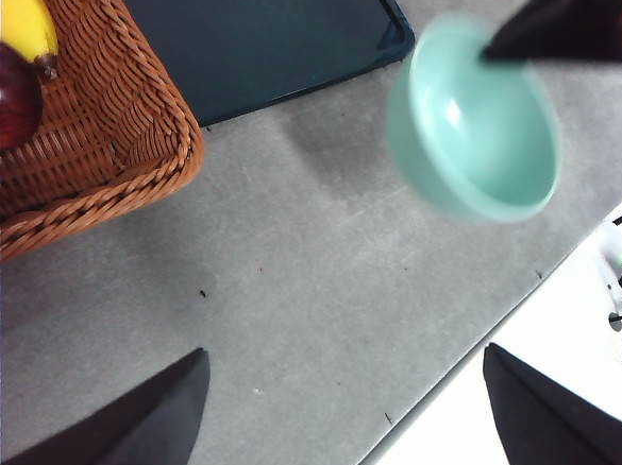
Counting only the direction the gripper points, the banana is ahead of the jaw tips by 0.187 meters.
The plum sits 0.244 meters from the camera.
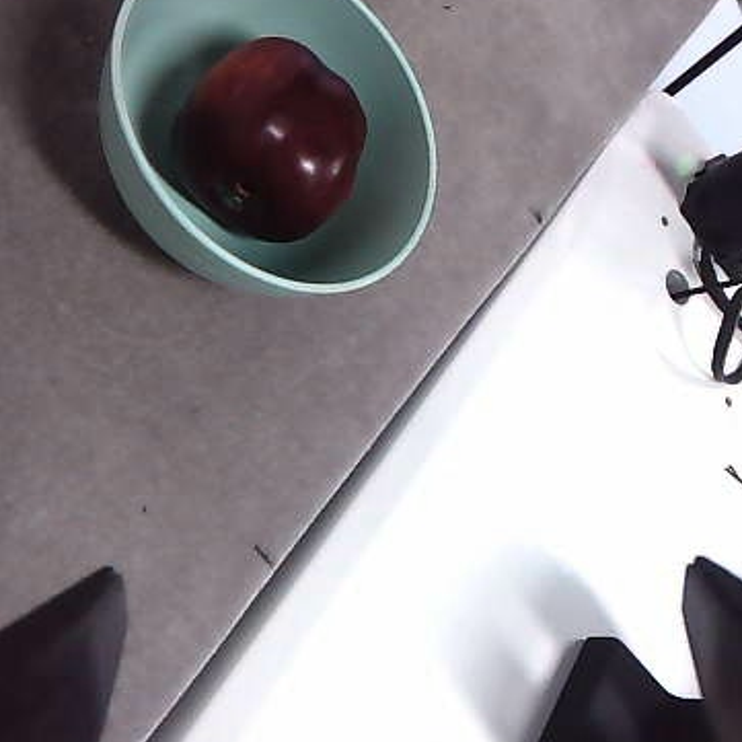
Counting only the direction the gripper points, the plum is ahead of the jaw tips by 0.208 meters.
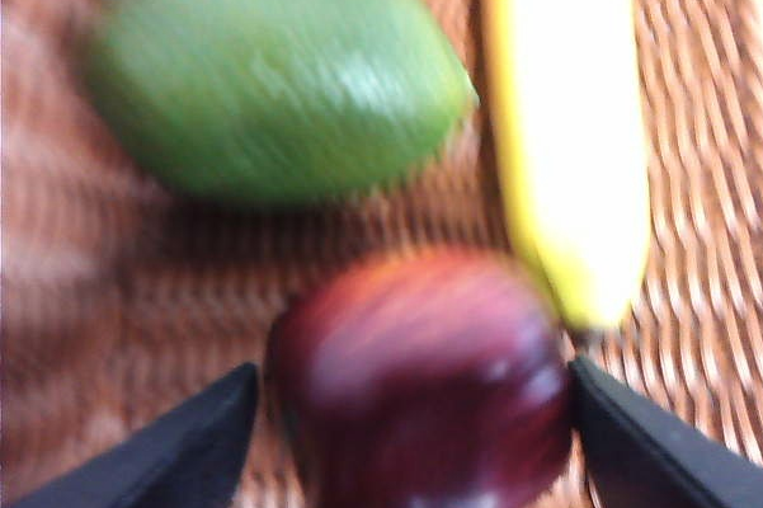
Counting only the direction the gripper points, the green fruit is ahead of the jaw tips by 0.010 meters.
